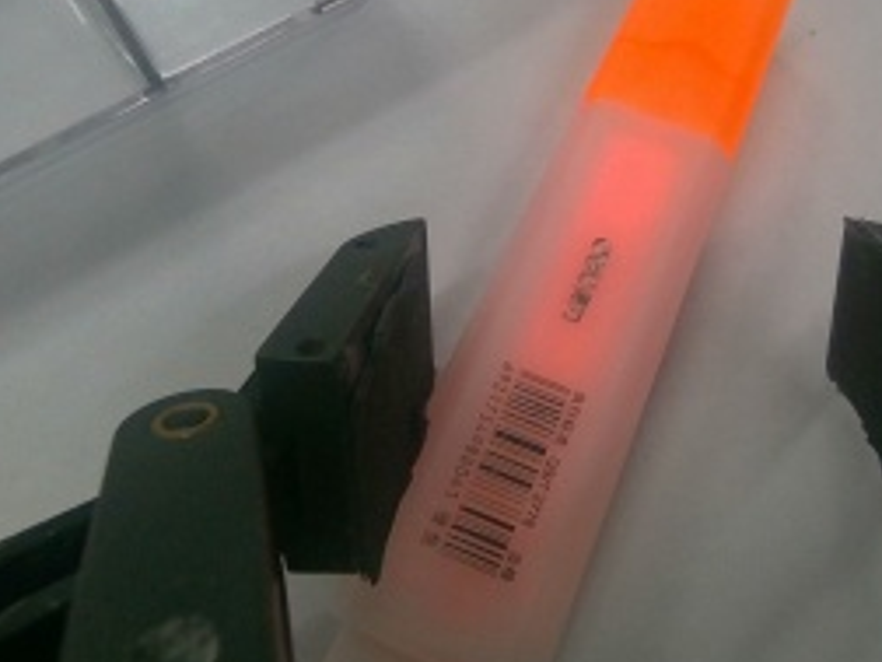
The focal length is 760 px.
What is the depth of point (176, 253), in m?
0.111
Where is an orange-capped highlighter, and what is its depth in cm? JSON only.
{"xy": [547, 376], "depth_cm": 9.2}
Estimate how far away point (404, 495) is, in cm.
8.6
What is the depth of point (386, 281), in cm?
7.7
